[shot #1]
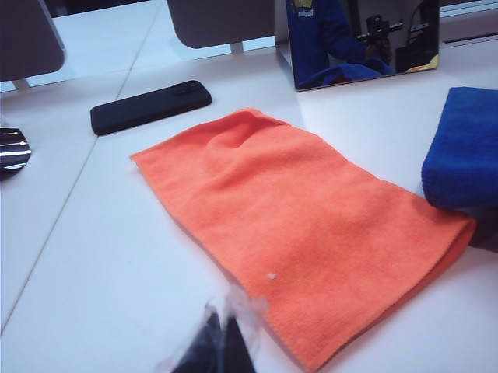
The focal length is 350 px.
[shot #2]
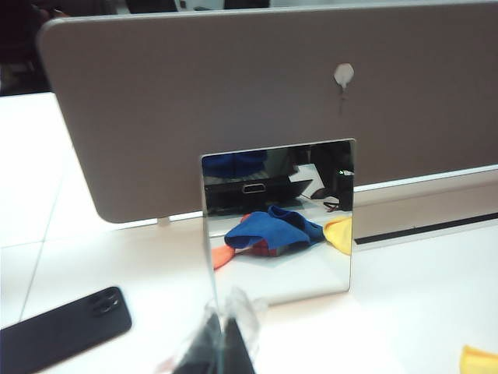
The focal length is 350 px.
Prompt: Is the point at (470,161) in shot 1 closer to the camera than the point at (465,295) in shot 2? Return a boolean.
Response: True

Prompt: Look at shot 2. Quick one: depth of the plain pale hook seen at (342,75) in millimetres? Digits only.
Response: 547

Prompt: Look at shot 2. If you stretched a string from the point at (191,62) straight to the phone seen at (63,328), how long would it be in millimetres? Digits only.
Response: 391

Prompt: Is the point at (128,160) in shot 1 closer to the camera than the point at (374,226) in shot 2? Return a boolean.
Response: True

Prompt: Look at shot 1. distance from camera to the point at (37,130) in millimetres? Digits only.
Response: 496

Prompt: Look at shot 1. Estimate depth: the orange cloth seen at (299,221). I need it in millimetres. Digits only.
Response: 256

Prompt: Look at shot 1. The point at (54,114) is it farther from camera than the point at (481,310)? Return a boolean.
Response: True

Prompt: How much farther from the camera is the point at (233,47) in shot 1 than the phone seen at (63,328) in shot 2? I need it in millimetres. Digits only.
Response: 185

